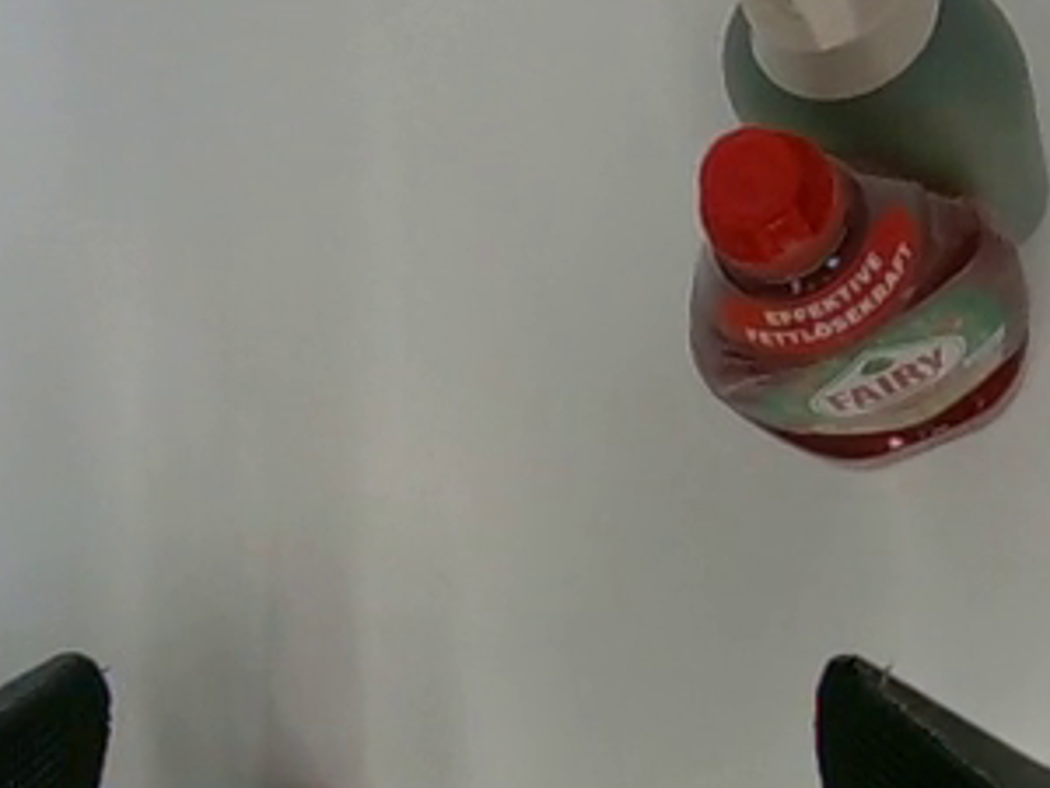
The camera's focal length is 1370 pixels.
the red cap at pixel (775, 204) width = 3.1 cm.
depth at the red cap at pixel (775, 204) = 28.1 cm.
